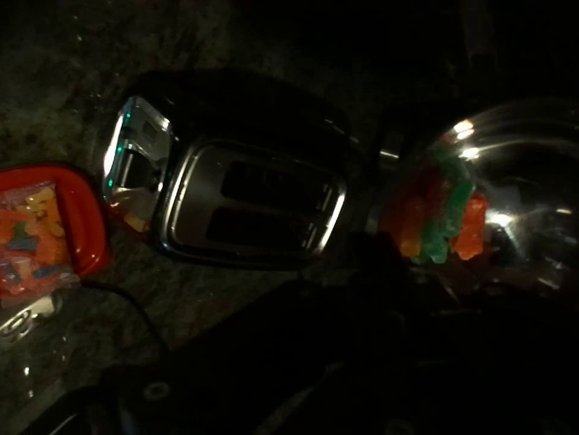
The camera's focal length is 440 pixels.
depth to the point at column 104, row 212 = 55.1 cm.
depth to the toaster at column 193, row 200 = 41.8 cm.
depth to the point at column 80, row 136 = 51.7 cm.
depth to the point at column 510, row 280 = 20.9 cm.
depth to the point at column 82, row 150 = 52.3 cm.
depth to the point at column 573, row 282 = 20.0 cm.
